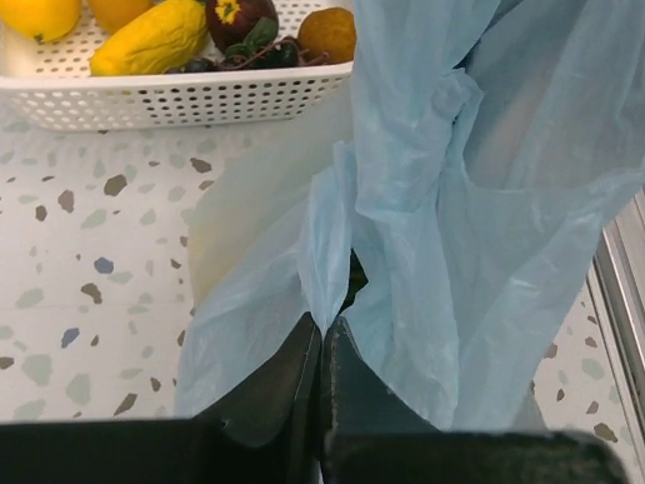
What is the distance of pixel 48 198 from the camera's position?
400mm

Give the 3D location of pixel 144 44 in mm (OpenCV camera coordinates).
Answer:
(-148, -165, 413)

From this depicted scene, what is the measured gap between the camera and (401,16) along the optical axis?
110 mm

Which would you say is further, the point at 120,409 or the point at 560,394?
the point at 560,394

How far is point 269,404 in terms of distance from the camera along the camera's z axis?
0.08 meters

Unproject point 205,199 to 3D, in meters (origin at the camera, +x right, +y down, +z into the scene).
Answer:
(-0.096, -0.035, 0.407)

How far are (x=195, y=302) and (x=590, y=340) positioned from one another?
328 mm

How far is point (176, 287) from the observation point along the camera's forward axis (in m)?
0.38

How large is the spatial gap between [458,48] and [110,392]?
0.33m

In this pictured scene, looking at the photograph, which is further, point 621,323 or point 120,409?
point 621,323

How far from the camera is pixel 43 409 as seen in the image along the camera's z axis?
1.107 feet

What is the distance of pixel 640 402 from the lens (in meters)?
0.38

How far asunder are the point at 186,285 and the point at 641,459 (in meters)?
0.38

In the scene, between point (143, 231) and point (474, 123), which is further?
point (143, 231)

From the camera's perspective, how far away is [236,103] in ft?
1.33

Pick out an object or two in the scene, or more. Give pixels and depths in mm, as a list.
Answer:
- white basket (169, 96): 380 mm

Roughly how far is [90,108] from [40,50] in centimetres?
12.5

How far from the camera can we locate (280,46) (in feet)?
1.42
